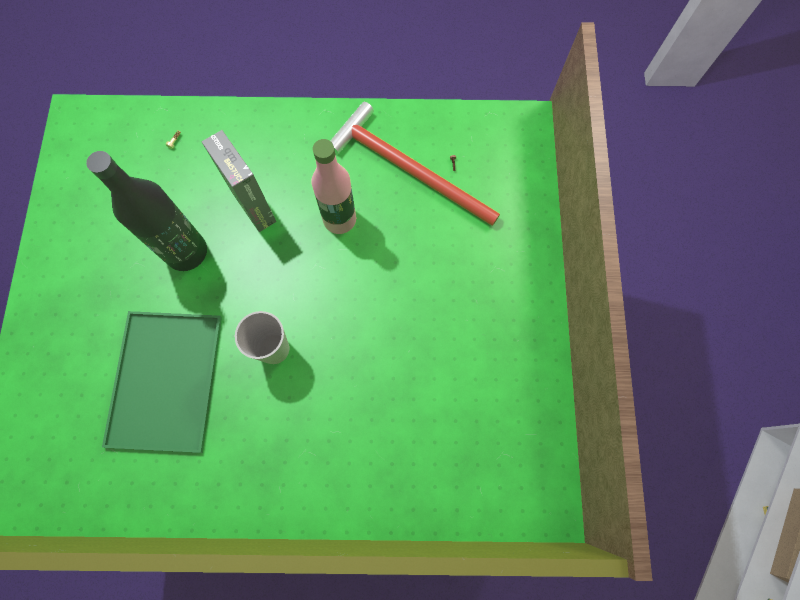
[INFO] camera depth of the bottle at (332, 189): 0.86 metres
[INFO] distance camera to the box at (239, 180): 0.84 metres
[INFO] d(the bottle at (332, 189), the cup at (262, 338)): 0.27 metres
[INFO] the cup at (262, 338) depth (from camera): 0.93 metres
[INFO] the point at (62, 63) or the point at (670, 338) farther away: the point at (62, 63)
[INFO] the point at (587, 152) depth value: 0.87 metres
